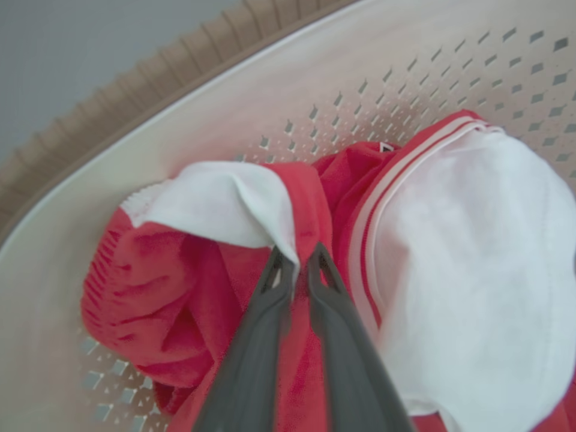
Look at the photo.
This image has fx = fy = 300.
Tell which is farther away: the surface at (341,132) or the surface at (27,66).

surface at (27,66)

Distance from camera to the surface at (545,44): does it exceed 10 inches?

no

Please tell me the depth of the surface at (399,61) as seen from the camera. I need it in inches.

5.6

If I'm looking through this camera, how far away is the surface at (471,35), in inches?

5.2

